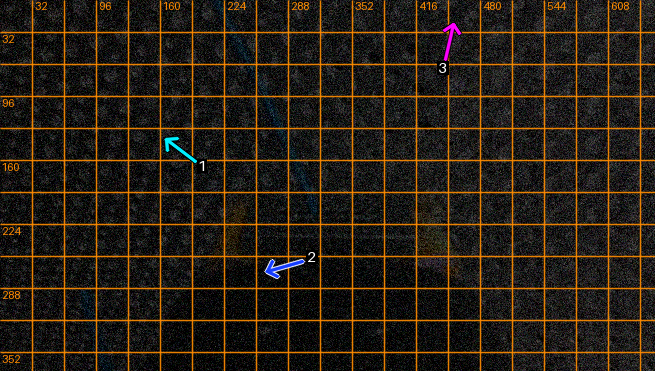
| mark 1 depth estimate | 294mm |
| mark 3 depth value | 215mm |
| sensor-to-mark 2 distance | 86mm |
